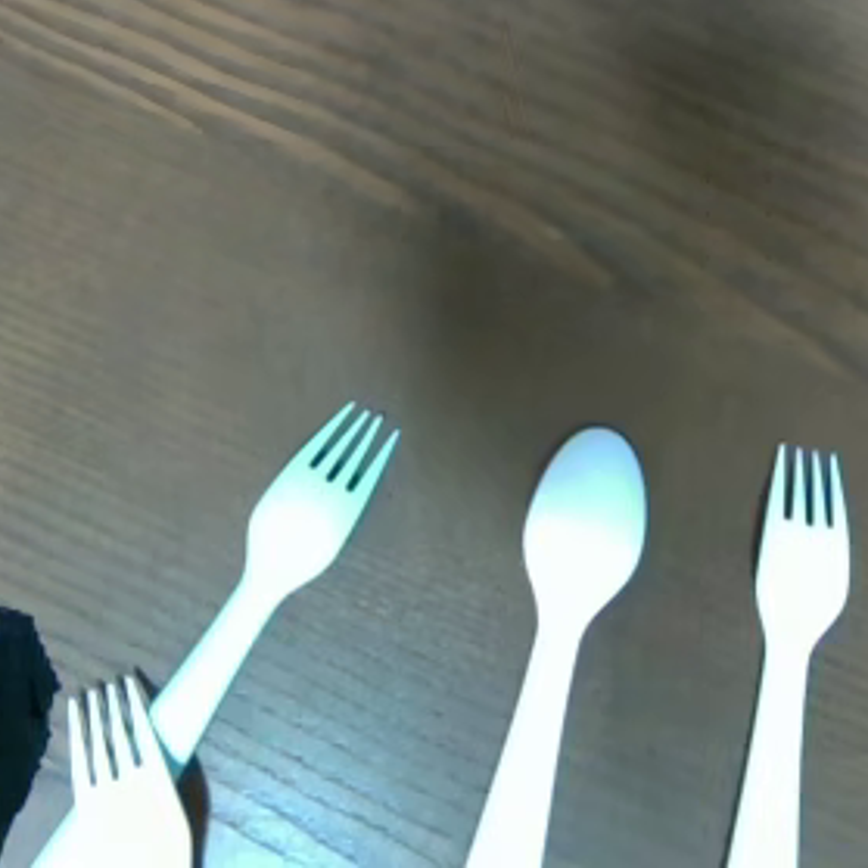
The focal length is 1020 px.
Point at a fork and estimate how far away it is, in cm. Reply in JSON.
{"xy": [122, 801], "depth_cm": 26.2}
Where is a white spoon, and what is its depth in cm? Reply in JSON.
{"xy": [586, 508], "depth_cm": 28.5}
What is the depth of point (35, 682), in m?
0.096
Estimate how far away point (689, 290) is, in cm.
31.2
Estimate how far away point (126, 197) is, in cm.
30.9
